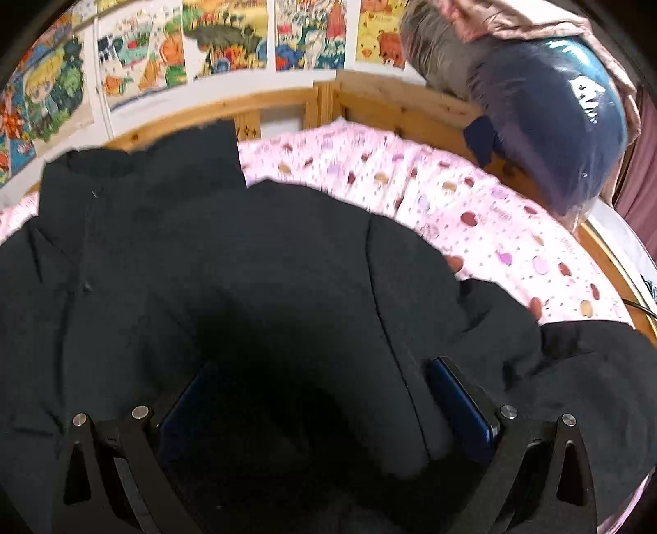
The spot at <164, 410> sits sixty-six millimetres from the camera.
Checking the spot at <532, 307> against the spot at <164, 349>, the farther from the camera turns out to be the spot at <532, 307>.
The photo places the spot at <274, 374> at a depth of one hundred millimetres.
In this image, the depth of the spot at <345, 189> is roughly two hundred sixty-three millimetres.
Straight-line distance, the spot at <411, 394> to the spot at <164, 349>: one hundred fifteen millimetres.
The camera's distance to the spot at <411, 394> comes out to ninety-two millimetres.
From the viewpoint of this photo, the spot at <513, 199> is two hundred forty millimetres away.
